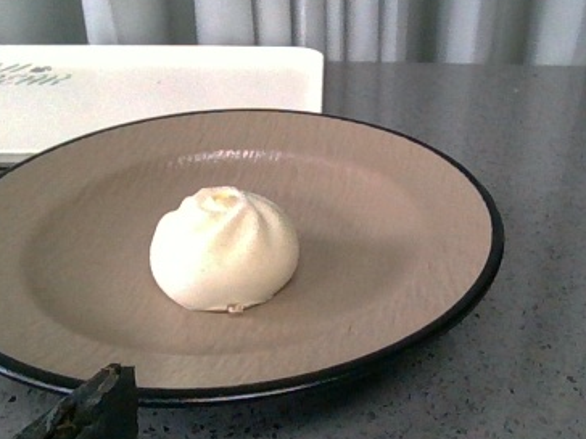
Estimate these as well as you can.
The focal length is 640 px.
- Could you tell me the width of the white pleated bun in millimeters?
- 57 mm wide.
- Estimate depth: the tray. Use millimeters.
- 524 mm, roughly.
- What distance separates the tan plate from the camera in millimeters?
- The tan plate sits about 301 mm away.
